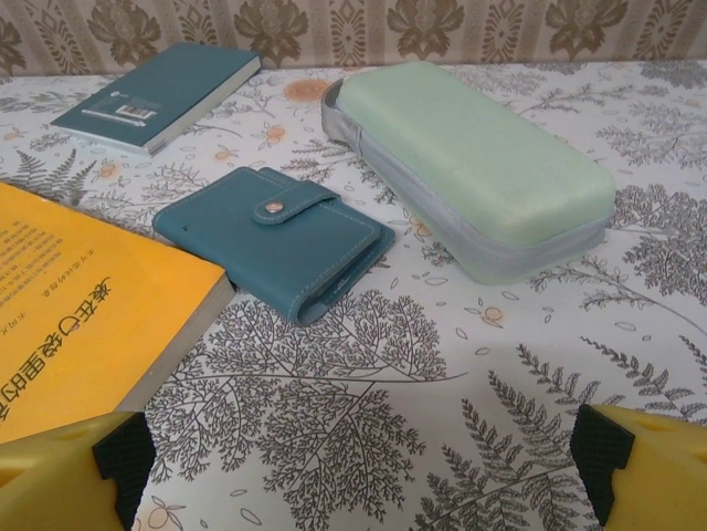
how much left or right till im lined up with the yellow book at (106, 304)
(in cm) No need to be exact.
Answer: 12 to the left
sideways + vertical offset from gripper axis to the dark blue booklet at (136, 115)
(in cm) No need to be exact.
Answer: 16 to the left, 4 up
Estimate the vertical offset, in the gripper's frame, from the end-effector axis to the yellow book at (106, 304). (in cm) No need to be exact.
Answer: 3 down
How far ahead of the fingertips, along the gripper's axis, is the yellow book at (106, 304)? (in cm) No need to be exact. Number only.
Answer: 10
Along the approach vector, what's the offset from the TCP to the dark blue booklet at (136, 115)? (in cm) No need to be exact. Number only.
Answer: 26
